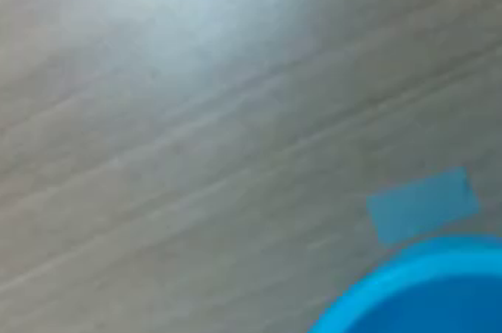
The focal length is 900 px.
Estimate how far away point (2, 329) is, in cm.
30.4
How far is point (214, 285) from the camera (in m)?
0.297
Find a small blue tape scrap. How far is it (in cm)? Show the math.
Location: (409, 211)
Edges: (374, 222), (470, 188)
Apparent size = √((470 - 374)² + (222 - 188)²) = 102 px
True size ≈ 3.3 cm
Depth = focal length · true size / apparent size = 900 · 3.3 / 102 = 29.1 cm
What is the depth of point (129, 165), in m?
0.291
